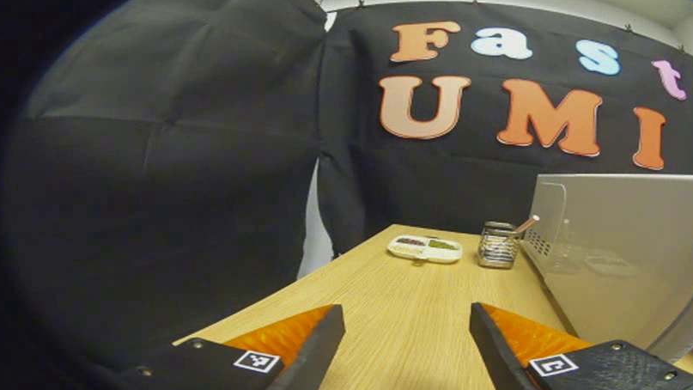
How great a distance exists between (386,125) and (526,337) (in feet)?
3.055

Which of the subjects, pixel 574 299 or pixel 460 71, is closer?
pixel 574 299

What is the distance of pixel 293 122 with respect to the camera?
95.6 cm

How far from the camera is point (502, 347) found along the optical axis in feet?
0.285

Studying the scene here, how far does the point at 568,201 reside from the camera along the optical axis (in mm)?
342

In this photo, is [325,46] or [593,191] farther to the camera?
[325,46]

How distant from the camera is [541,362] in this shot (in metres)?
0.060

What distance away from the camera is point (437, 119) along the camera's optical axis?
0.856m

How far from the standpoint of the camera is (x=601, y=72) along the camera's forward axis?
54.9 centimetres

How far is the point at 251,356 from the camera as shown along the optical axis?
83mm

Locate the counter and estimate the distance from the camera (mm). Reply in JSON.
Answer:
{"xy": [403, 318], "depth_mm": 308}

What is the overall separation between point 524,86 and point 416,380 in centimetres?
94.9

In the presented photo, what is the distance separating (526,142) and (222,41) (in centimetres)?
102.4

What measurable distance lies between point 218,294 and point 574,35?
1620 millimetres

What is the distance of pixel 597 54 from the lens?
551 millimetres

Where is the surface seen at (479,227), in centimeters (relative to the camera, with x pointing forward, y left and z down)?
(86.7, -45.9, 12.8)

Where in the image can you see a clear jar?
(497,246)

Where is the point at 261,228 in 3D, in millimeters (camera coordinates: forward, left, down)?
(914, 298, 125)

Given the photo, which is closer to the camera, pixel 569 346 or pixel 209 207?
pixel 569 346
